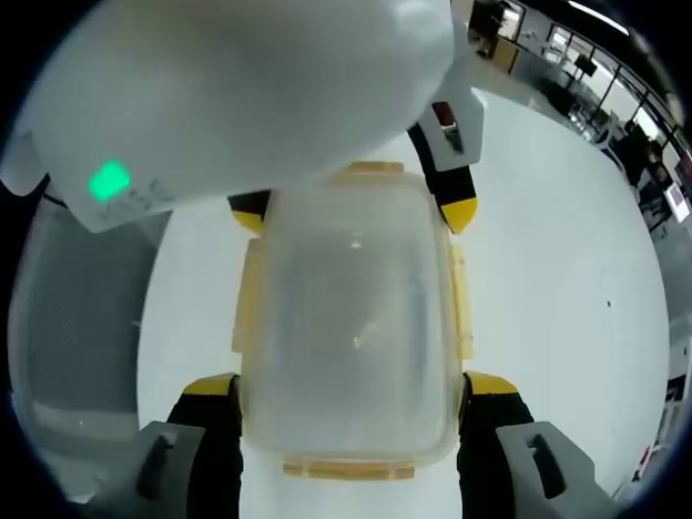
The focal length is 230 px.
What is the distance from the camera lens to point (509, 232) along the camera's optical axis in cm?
21.1

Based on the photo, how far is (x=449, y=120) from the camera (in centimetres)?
6.7

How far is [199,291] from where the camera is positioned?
191mm

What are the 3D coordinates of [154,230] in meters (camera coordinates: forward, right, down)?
(0.213, -0.232, -0.037)

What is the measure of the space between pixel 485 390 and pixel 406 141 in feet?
0.930

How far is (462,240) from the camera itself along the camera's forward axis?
0.207 m

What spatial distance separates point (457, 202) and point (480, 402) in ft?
0.287

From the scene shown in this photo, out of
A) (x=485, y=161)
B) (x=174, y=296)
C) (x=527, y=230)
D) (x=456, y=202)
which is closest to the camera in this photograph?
(x=456, y=202)

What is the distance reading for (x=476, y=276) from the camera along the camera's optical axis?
0.628ft

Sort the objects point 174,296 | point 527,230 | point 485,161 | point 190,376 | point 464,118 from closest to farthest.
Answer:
point 464,118
point 190,376
point 174,296
point 527,230
point 485,161

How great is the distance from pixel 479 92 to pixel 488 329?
515 mm

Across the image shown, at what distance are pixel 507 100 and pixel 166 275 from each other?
28.87 inches

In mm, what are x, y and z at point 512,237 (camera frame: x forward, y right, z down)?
(208, 181, -25)

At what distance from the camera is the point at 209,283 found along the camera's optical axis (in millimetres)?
194

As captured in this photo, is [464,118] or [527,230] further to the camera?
[527,230]

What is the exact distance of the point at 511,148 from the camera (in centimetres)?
27.8

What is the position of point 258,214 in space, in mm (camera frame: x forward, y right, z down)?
(125, -49, -26)

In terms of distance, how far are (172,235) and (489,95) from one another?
0.652 meters

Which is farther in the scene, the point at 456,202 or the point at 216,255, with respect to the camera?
the point at 216,255

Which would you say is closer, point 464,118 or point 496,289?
point 464,118

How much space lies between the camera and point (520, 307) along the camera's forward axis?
17.7cm

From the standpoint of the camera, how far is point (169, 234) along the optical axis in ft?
0.715

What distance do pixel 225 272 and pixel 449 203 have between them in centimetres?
19.1
